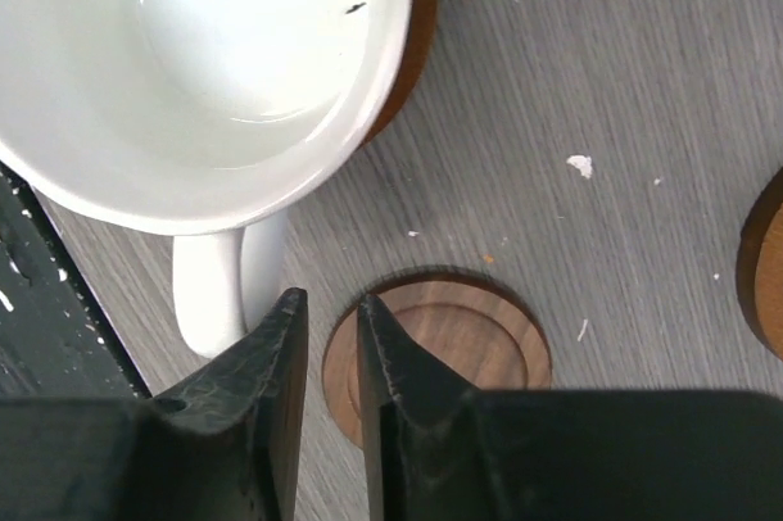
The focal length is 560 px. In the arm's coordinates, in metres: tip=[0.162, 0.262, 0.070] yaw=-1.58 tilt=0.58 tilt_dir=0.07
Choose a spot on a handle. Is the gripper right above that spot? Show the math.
Handle: pixel (229, 262)
Where the gripper would land: (340, 239)
Offset right in the image ≈ -0.020 m
Offset up in the image ≈ 0.021 m (measured in the arm's xy plane; from this camera angle, the point appears below the landing spot)
Image right, in the arm's axes = (cos(yaw), sin(yaw)) = (cos(-1.58), sin(-1.58)) = (-0.009, -1.000)
Image up, in the arm's axes = (-sin(yaw), cos(yaw)) = (1.000, -0.009)
Move = offset right × image right + offset up × image up = -0.020 × (-0.009, -1.000) + 0.021 × (1.000, -0.009) = (0.021, 0.020) m
Goal = tip + move = (0.162, 0.262) + (0.021, 0.020) = (0.183, 0.282) m
Length of the move = √(0.021² + 0.020²) = 0.029 m
Lined up (within 0.02 m)? 0.029 ≥ 0.02, so no
